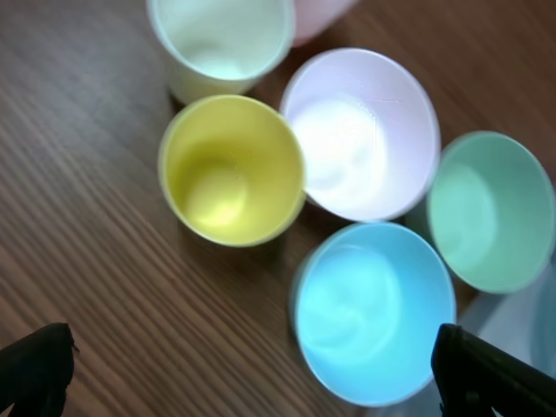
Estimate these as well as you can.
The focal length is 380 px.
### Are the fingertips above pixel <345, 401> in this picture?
Yes.

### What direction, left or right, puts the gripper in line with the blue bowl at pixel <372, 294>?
Right.

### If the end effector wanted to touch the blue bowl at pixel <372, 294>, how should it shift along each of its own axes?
Right by 91 mm; down by 116 mm; forward by 163 mm.

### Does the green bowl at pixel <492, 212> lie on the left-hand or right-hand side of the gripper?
Right.

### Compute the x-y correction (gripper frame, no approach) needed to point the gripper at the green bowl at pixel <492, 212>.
Right by 208 mm; down by 75 mm.

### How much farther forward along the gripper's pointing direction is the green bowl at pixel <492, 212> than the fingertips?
223 mm.

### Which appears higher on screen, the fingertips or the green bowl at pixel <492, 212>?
The green bowl at pixel <492, 212>.

